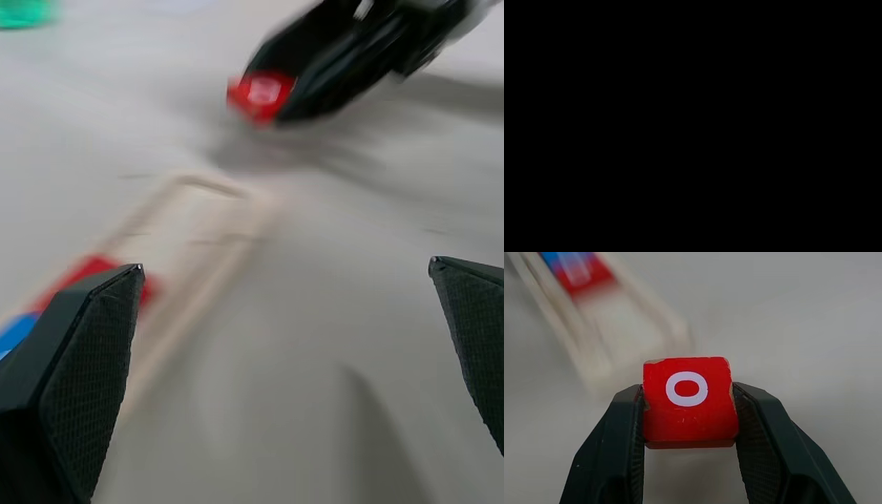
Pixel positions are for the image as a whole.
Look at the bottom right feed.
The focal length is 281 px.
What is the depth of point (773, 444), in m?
0.064
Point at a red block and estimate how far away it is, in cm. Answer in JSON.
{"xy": [687, 399], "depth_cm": 9.0}
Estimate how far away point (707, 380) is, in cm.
9.4
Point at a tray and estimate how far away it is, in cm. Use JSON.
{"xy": [600, 329], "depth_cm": 16.3}
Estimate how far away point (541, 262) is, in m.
0.202
